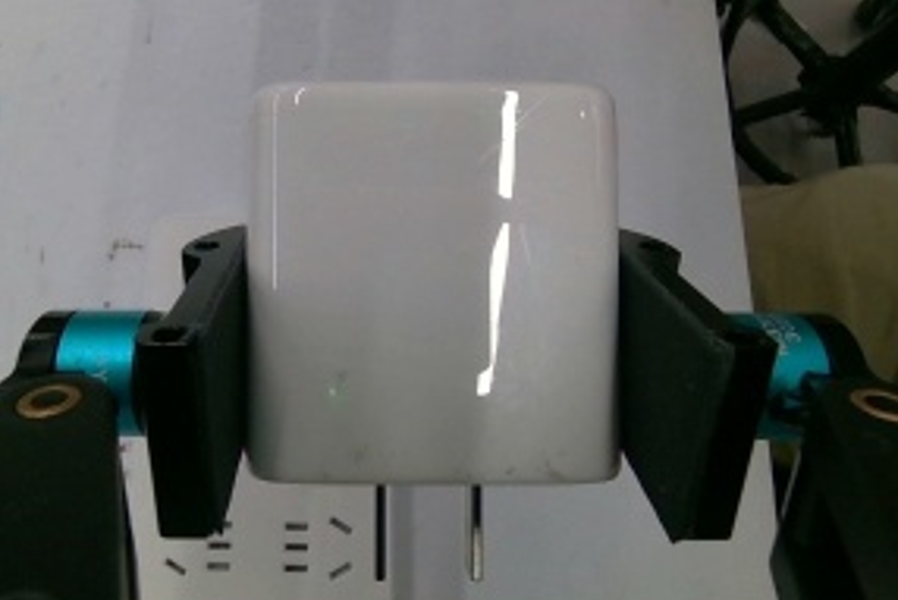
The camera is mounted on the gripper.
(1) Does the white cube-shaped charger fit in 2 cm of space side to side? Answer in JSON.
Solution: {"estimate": false}
